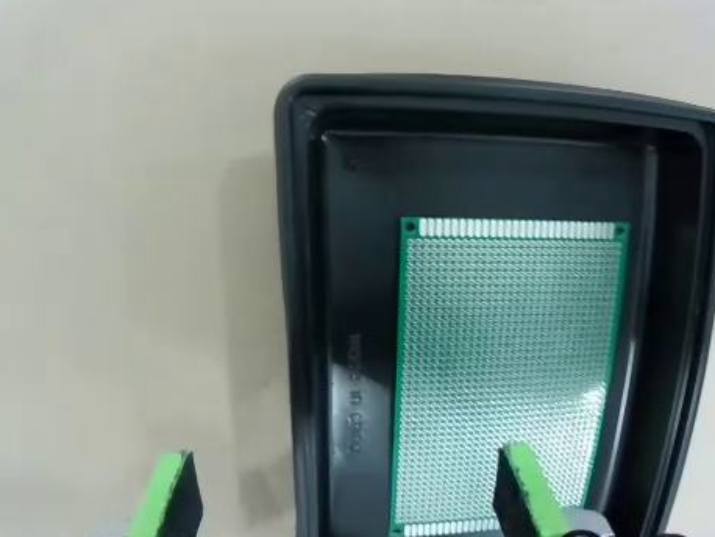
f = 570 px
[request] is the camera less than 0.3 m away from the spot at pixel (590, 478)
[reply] Yes
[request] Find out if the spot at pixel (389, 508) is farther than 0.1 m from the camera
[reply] Yes
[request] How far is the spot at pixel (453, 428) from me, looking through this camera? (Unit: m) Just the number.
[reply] 0.190
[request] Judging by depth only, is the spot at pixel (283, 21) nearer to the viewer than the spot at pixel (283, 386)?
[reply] Yes
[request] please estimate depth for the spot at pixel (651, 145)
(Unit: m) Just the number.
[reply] 0.169
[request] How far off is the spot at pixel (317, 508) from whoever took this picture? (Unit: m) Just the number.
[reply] 0.161
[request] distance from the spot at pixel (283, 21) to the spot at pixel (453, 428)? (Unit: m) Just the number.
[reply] 0.146
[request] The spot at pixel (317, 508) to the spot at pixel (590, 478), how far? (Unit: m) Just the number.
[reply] 0.113
